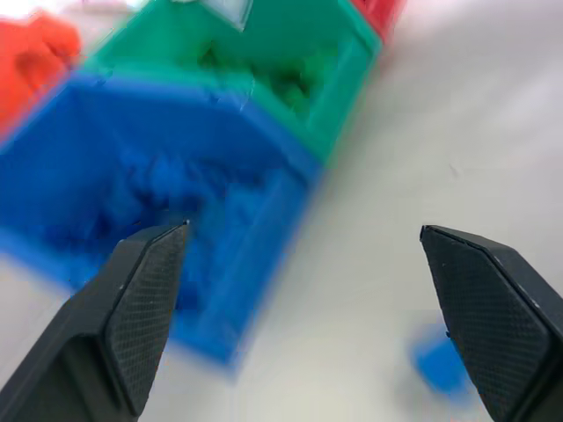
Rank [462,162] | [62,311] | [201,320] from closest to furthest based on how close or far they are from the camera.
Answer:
[62,311]
[201,320]
[462,162]

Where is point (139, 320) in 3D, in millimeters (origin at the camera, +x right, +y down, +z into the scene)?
(-28, 21, 68)

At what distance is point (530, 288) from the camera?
64mm

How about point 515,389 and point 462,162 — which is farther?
point 462,162

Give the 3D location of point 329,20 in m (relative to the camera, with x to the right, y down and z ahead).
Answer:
(0.035, -0.139, 0.250)

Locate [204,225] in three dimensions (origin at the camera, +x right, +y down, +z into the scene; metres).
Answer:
(-0.049, 0.009, 0.223)

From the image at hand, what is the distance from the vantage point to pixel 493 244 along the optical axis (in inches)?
3.07

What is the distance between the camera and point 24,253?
0.170 meters

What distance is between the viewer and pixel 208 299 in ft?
0.500

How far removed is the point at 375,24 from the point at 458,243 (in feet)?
0.739

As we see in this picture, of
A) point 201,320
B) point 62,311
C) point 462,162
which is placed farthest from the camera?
point 462,162

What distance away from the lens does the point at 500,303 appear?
6.8 cm

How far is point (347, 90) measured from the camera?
22.6cm

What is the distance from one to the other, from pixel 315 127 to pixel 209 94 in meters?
0.062

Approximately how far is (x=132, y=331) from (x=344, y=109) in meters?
0.192

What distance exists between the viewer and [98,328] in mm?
56

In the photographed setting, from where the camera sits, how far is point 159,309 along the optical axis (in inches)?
3.07

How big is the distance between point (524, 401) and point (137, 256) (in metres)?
0.079

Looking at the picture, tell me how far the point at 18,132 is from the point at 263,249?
6.77 inches

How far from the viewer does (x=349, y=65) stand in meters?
0.233

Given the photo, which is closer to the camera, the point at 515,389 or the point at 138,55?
the point at 515,389

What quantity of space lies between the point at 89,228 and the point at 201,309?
0.146m
